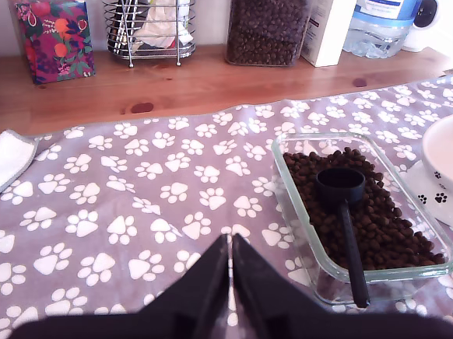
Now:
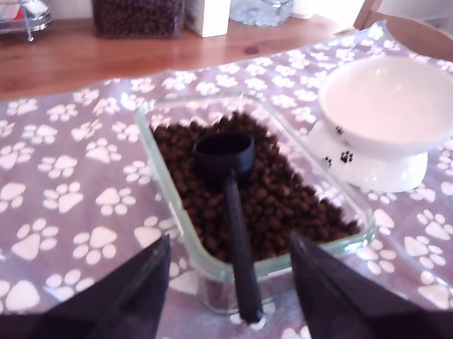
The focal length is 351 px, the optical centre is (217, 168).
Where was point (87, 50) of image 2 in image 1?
[220, 76]
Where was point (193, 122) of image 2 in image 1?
[311, 153]
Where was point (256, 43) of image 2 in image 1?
[365, 75]
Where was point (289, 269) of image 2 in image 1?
[386, 280]
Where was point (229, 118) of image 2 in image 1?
[341, 153]
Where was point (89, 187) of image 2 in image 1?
[229, 193]
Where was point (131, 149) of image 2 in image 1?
[257, 167]
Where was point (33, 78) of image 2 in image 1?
[182, 98]
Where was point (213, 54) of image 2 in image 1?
[324, 84]
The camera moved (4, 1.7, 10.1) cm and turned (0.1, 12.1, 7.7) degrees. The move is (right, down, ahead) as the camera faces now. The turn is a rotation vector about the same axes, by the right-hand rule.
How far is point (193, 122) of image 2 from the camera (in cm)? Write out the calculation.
In image 1: (311, 153)
Lens distortion: small
With the camera's turn undone = (311, 153) rotated by (-0.1, -12.1, -7.7) degrees = (232, 147)
Disparity in x = 232 - 193 = 39 px
Pixels from centre = 232 - 217 = 15 px
Depth = (focal length * move right - pixels from centre * move ahead) / disparity = (351 * 4 - 15 * 10.1) / 39 = (1404 - 151.5) / 39 = 1252.5 / 39 = 32.1 cm
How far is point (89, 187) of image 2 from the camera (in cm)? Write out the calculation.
In image 1: (229, 193)
Lens distortion: small
With the camera's turn undone = (229, 193) rotated by (-0.1, -12.1, -7.7) degrees = (158, 197)
Disparity in x = 158 - 89 = 69 px
Pixels from centre = 158 - 217 = -59 px
Depth = (focal length * move right - pixels from centre * move ahead) / disparity = (351 * 4 - (-59) * 10.1) / 69 = (1404 - (-595.9)) / 69 = 1999.9 / 69 = 29.0 cm
